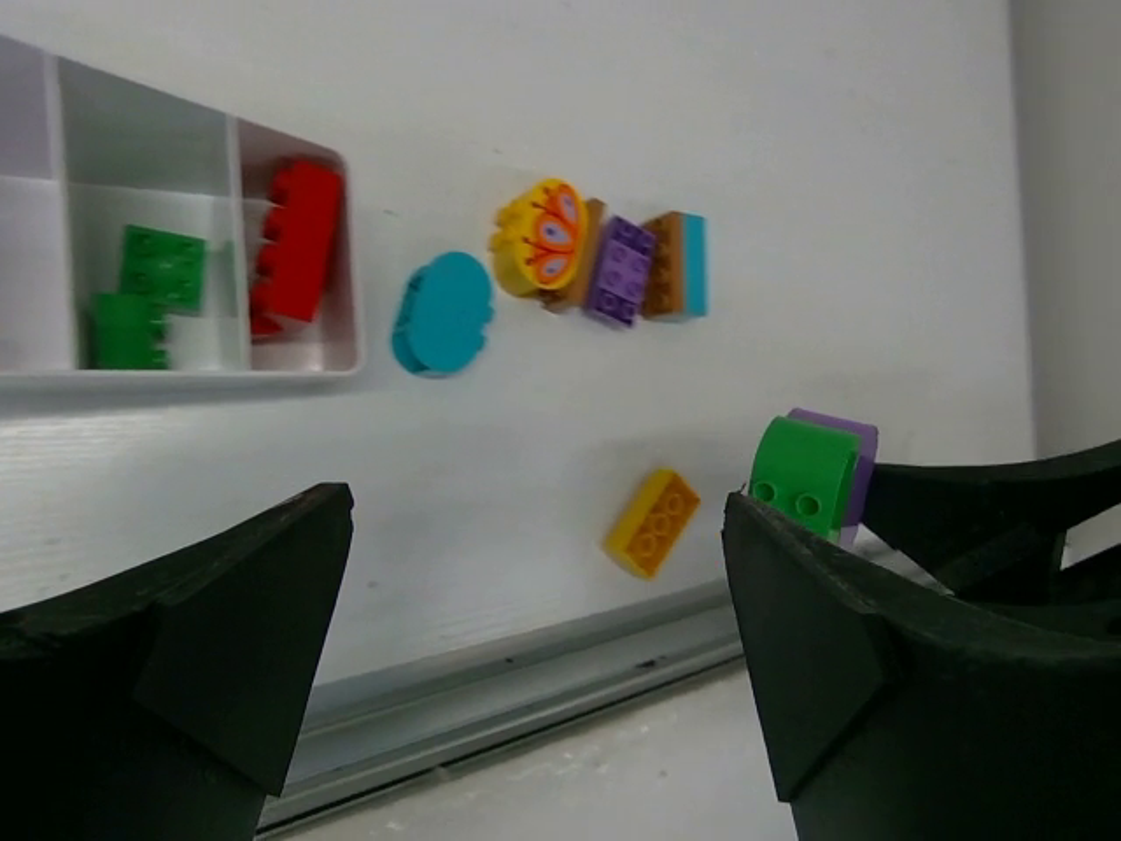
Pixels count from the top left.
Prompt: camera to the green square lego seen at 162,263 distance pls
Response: 287 mm

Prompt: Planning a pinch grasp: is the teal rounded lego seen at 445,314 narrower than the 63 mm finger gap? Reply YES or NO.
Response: YES

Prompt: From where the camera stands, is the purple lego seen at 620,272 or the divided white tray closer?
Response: the divided white tray

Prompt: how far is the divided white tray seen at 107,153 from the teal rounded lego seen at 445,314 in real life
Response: 152 mm

